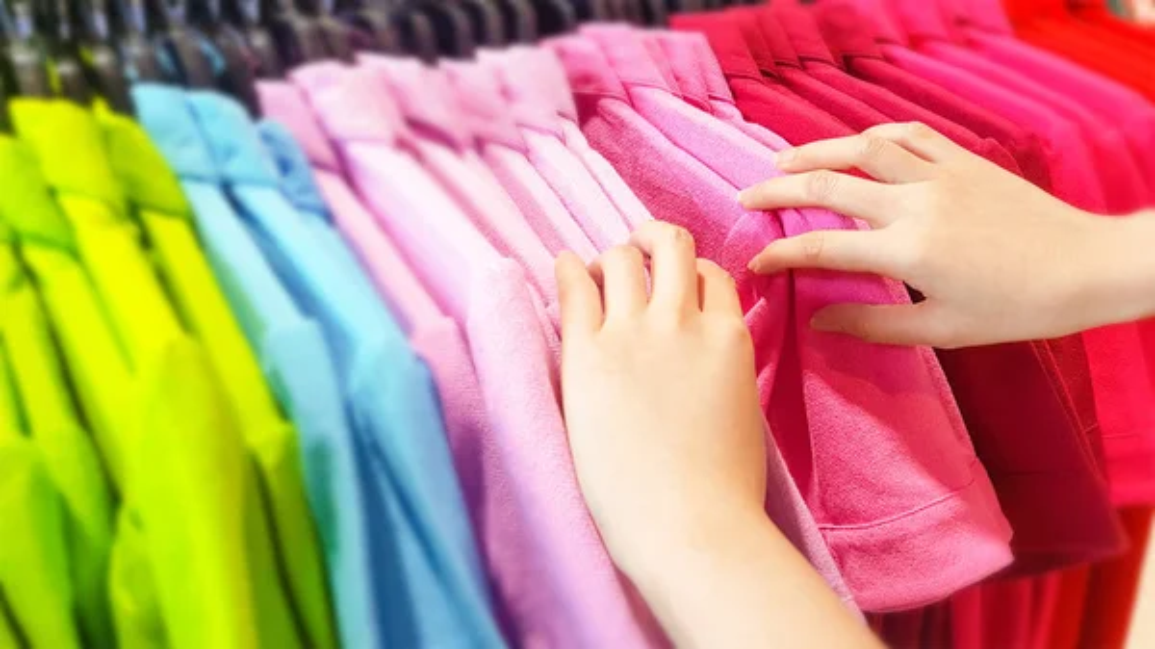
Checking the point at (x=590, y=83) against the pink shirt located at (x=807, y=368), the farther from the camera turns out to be the point at (x=590, y=83).
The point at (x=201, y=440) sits 25.6 inches from the camera.
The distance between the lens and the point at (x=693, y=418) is 28.7 inches.
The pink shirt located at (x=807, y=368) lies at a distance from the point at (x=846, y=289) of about 1.9 inches.
